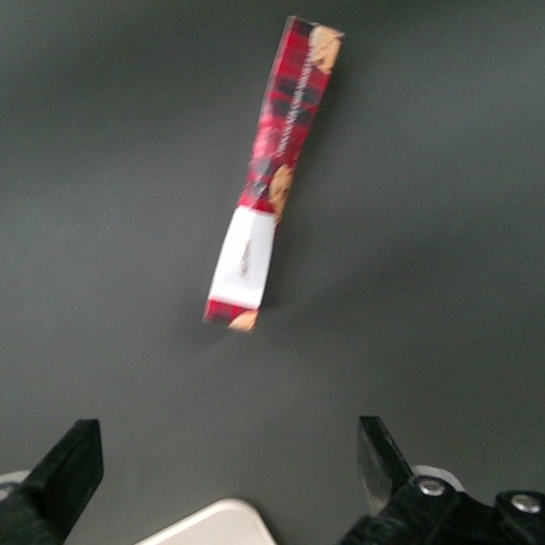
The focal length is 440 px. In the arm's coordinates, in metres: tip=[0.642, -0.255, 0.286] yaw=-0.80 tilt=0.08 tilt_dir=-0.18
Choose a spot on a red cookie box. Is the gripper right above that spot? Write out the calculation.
Red cookie box: pixel (276, 174)
Spot straight below the gripper: (226, 308)
Error right in the picture: about 0.046 m
Error up in the picture: about 0.115 m
Picture right, in the arm's axes = (cos(yaw), sin(yaw)) = (cos(-0.80), sin(-0.80)) = (0.697, -0.717)
Picture up, in the arm's axes = (-sin(yaw), cos(yaw)) = (0.717, 0.697)
Move = error right * picture right + error up * picture up = 0.046 * (0.697, -0.717) + 0.115 * (0.717, 0.697) = (0.115, 0.047) m
Goal = tip + move = (0.642, -0.255) + (0.115, 0.047) = (0.757, -0.208) m
Distance to move = sqrt(0.115^2 + 0.047^2) = 0.124 m
Lined up (within 0.02 m)? 0.124 >= 0.02, so no
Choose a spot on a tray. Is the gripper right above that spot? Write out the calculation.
Tray: pixel (210, 523)
Spot straight below the gripper: (226, 308)
Error right in the picture: about -0.023 m
Error up in the picture: about -0.247 m
Picture right, in the arm's axes = (cos(yaw), sin(yaw)) = (cos(-0.80), sin(-0.80)) = (0.697, -0.717)
Picture up, in the arm's axes = (-sin(yaw), cos(yaw)) = (0.717, 0.697)
Move = error right * picture right + error up * picture up = -0.023 * (0.697, -0.717) + (-0.247) * (0.717, 0.697) = (-0.193, -0.156) m
Goal = tip + move = (0.642, -0.255) + (-0.193, -0.156) = (0.449, -0.411) m
Distance to move = sqrt((-0.193)^2 + (-0.156)^2) = 0.248 m
Lined up (within 0.02 m)? 0.248 >= 0.02, so no
